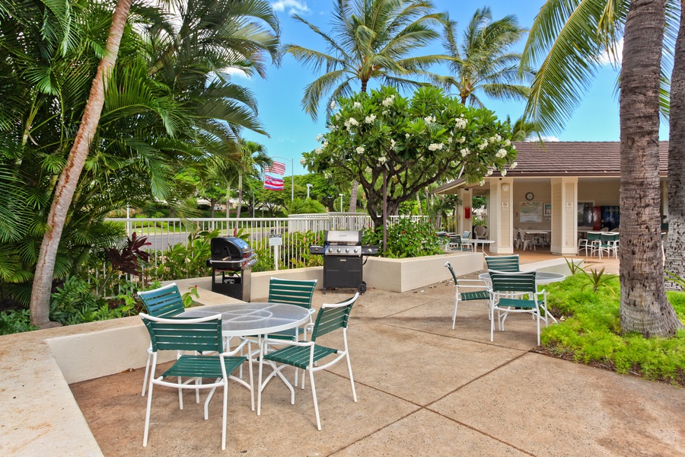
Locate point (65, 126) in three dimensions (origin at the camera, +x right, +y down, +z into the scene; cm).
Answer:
(-337, -124, 525)

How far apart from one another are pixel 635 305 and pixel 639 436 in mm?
2128

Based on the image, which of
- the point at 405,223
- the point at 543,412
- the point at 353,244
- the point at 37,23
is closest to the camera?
the point at 543,412

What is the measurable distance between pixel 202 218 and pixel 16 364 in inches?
183

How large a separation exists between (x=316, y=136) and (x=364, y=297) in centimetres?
442

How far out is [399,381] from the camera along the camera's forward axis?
4211mm

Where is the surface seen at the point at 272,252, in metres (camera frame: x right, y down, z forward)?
(-1.52, 0.52, 9.42)

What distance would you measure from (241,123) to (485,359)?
5.25 m

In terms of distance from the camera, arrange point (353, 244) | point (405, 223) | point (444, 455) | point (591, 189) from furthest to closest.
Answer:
1. point (591, 189)
2. point (405, 223)
3. point (353, 244)
4. point (444, 455)

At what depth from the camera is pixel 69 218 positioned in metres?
5.46

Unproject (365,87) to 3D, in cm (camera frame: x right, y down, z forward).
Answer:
(91, -556, 1702)

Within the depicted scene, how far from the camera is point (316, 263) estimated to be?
10016 millimetres

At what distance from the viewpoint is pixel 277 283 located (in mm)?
4680

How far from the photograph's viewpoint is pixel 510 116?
24.9 m

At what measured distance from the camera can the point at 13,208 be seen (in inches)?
184

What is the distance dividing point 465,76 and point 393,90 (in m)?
12.7

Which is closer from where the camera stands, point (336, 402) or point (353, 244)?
point (336, 402)

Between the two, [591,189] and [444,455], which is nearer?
[444,455]

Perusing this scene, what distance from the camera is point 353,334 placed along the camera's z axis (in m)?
5.96

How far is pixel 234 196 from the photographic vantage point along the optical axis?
177 feet

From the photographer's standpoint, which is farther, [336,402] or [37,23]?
[37,23]

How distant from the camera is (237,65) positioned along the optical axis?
7.79 m

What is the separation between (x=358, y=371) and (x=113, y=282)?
4051 millimetres
